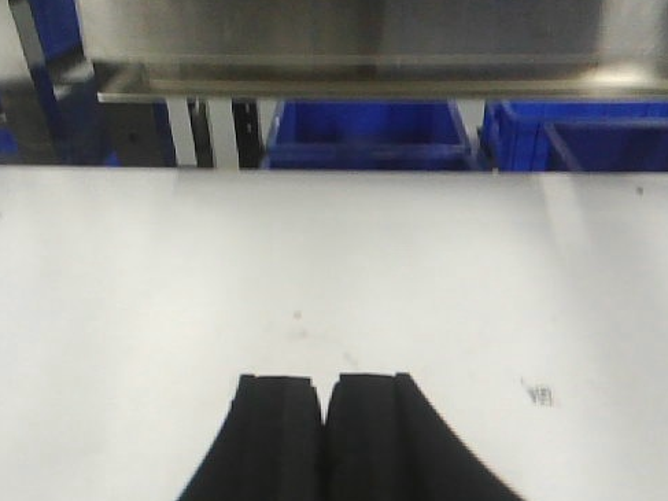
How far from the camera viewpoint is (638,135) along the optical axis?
1246 mm

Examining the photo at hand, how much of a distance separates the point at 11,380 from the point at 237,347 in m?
0.133

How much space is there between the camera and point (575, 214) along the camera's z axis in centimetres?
52.0

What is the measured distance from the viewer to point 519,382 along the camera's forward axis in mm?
400

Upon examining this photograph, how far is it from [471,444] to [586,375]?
0.288 ft

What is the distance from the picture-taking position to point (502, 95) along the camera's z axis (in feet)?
1.725

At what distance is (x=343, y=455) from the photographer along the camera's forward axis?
0.310 ft

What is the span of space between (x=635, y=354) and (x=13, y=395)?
0.370 meters

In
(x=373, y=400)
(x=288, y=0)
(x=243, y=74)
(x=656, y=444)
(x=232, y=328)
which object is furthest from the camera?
(x=243, y=74)

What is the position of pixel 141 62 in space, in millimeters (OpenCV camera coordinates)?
(-143, -141, 505)

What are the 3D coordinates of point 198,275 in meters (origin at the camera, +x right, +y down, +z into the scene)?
(-0.094, 0.017, 0.468)

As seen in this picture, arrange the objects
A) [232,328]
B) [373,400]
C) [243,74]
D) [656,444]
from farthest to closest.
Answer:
[243,74]
[232,328]
[656,444]
[373,400]

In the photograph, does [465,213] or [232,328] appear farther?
[465,213]

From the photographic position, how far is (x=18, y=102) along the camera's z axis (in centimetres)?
64.5

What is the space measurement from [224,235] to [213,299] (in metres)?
0.066

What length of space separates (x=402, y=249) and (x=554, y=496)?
0.650ft

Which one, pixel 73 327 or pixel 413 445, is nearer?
pixel 413 445

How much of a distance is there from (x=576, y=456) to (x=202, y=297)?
0.246m

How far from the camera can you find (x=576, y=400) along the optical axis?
1.285 ft

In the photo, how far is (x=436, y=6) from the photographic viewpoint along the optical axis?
46.9 cm

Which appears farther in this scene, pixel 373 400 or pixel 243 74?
pixel 243 74

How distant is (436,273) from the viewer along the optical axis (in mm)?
469

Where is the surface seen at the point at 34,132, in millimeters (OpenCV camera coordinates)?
(-293, -116, 664)
